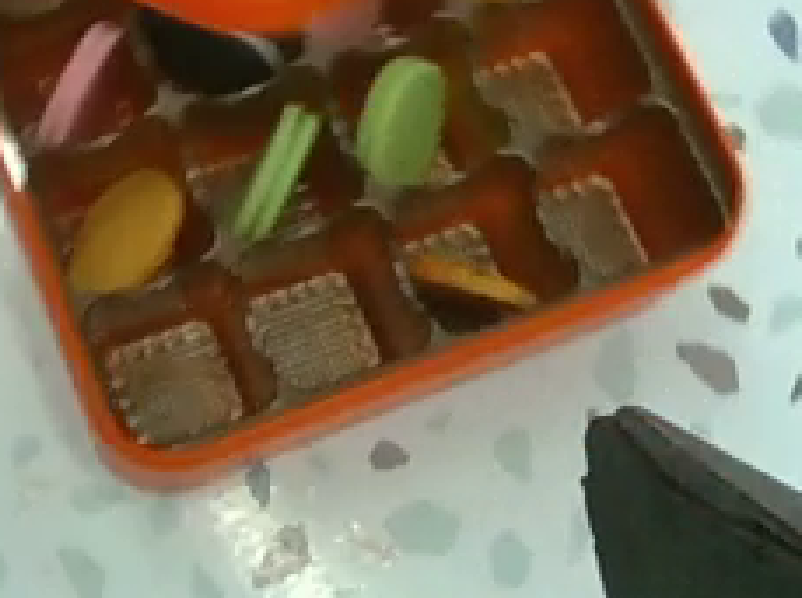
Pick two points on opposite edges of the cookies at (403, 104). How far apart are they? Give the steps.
Real span ≈ 3.9 cm
Endpoints: (389, 191), (411, 57)
Apparent span = √((411 − 389)² + (191 − 57)²) = 136 px
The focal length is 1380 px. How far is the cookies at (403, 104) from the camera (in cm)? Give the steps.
Distance = focal length × real span ÷ apparent span = 1380 × 3.9 ÷ 136 = 39.6 cm
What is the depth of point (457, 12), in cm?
38.2
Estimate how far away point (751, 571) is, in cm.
10.4
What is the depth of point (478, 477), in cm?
39.4
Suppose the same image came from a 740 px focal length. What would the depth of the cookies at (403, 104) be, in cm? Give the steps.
Distance = focal length × real span ÷ apparent span = 740 × 3.9 ÷ 136 = 21.2 cm
